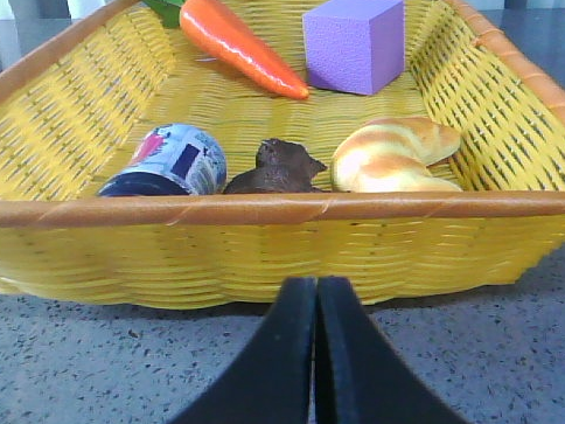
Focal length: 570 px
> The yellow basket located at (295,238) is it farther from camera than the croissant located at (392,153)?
No.
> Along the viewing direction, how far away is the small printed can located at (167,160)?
Roughly 26 cm.
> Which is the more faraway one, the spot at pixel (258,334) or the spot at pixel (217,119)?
The spot at pixel (217,119).
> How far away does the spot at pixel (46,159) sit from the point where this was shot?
Roughly 31 cm.
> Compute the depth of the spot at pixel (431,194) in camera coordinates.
Roughly 19 cm.
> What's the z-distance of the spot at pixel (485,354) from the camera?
Roughly 24 cm.
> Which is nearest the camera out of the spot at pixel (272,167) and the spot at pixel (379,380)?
The spot at pixel (379,380).
